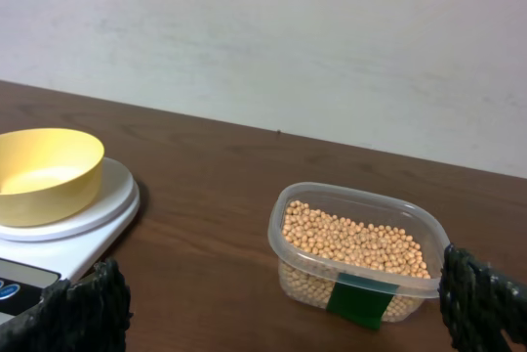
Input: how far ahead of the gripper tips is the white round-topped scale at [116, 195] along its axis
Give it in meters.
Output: 0.219 m
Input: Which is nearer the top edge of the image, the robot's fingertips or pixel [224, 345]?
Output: the robot's fingertips
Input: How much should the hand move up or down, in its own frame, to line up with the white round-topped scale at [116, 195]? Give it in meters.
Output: down by 0.086 m
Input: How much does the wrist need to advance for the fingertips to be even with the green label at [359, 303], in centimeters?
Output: 12.3 cm
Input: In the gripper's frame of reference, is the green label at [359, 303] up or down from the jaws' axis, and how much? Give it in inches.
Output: down by 5.4 in
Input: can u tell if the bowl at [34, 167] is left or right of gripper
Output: left
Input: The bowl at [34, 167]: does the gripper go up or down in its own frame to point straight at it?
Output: down
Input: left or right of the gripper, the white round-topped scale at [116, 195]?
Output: left
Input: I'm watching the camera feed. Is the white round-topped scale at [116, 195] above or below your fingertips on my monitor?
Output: above
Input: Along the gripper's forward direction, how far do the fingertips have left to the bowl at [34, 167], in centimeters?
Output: 22.7 cm
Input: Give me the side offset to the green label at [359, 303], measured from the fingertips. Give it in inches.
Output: right by 2.7 in
